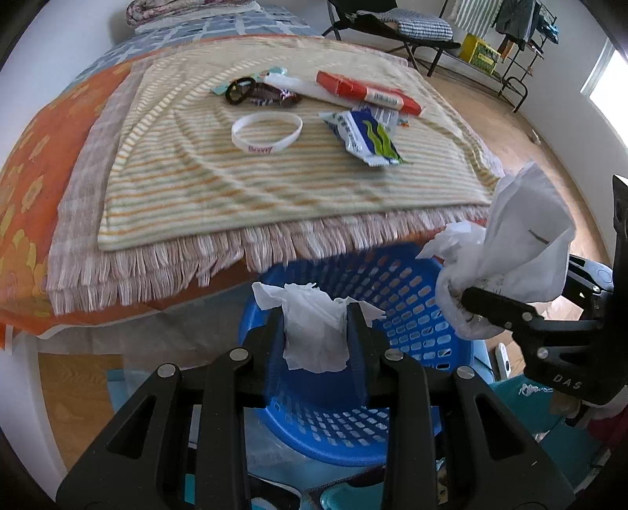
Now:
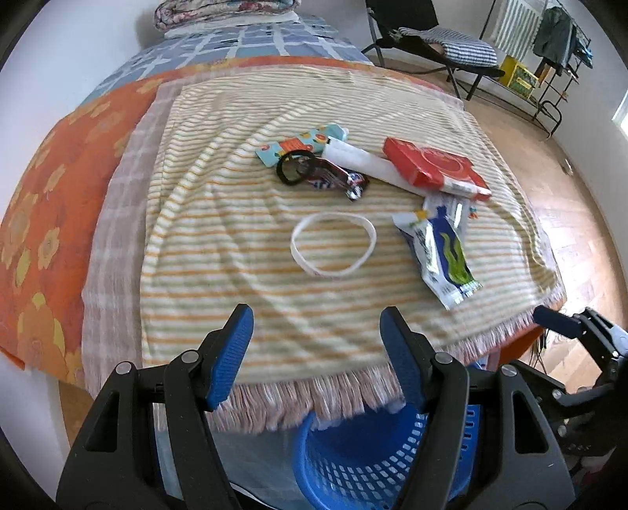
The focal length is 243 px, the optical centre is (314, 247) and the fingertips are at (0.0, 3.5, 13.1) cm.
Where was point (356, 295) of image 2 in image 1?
[286, 165]
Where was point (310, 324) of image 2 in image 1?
[243, 184]
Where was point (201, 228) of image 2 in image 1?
[162, 136]
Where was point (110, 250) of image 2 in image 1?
[87, 169]
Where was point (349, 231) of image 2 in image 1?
[281, 126]
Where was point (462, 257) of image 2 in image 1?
[388, 141]
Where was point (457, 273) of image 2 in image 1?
[383, 151]
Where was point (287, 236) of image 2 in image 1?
[229, 130]
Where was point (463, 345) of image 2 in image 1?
[405, 216]
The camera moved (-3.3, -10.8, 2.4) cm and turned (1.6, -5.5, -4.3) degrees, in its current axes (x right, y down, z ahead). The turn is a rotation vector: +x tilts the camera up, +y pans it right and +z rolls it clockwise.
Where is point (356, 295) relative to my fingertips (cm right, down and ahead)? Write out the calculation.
Match in image 1: (286, 165)
Lens distortion: small
Corrected for the turn = (286, 165) rotated by (-1.6, 5.5, 4.3) degrees = (315, 172)
Shift in y = 172 - 295 = -123 px
Pixels from centre = 172 - 247 = -75 px
Depth = (focal length × move down - pixels from centre × move ahead) / shift = (243 × (-10.8) - (-75) × 2.4) / (-123) = (-2624.4 - (-180)) / (-123) = -2444.4 / (-123) = 19.9 cm
Right of the camera = (x - centre x) × depth / focal length = (356 - 314) × 19.9 / 243 = 3.4 cm
Down from the camera = (y - centre y) × depth / focal length = (295 - 247) × 19.9 / 243 = 3.9 cm
From the fingertips = (right, down, depth) - fingertips = (3.4, 3.9, 19.9) - (0.0, 3.5, 13.1) = (3.4, 0.4, 6.8) cm
Between the fingers? no
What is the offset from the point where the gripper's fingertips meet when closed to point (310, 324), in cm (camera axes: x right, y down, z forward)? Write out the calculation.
Match in image 1: (243, 184)
Lens distortion: small
Corrected for the turn = (243, 184) rotated by (-1.6, 5.5, 4.3) degrees = (273, 188)
Shift in y = 188 - 324 = -136 px
Pixels from centre = 188 - 247 = -59 px
Depth = (focal length × move down - pixels from centre × move ahead) / shift = (243 × (-10.8) - (-59) × 2.4) / (-136) = (-2624.4 - (-141.6)) / (-136) = -2482.8 / (-136) = 18.3 cm
Right of the camera ≈ -0.4 cm
Down from the camera ≈ 6.0 cm
From the fingertips = (right, down, depth) - fingertips = (-0.4, 6.0, 18.3) - (0.0, 3.5, 13.1) = (-0.4, 2.5, 5.2) cm
Between the fingers? no
